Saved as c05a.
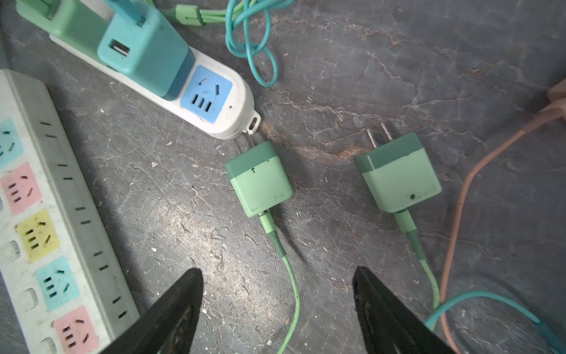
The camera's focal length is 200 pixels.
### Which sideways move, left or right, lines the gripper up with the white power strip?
left

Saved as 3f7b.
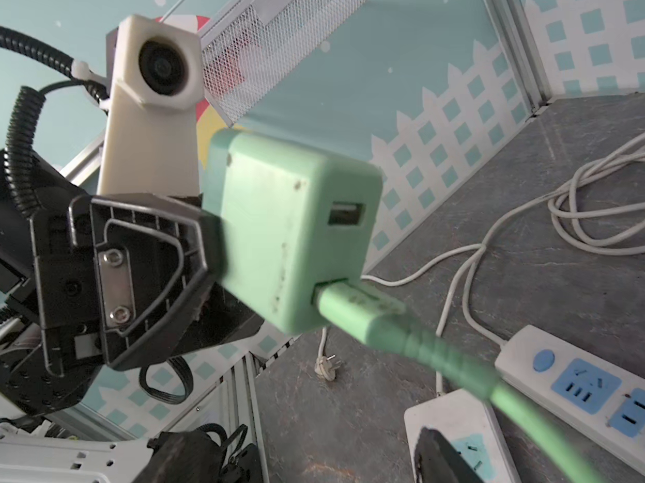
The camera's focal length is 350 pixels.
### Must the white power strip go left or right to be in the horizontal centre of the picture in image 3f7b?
left

